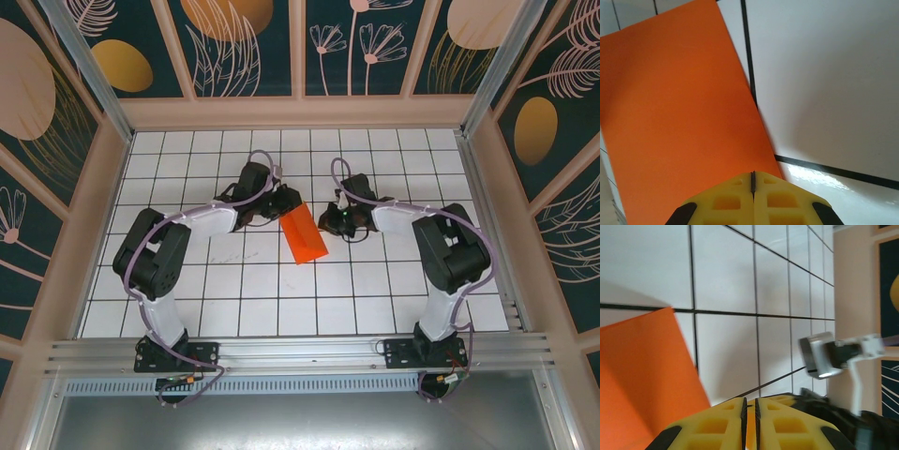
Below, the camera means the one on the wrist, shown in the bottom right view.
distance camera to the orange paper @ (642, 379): 0.141m
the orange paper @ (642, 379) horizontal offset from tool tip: left: 0.083m
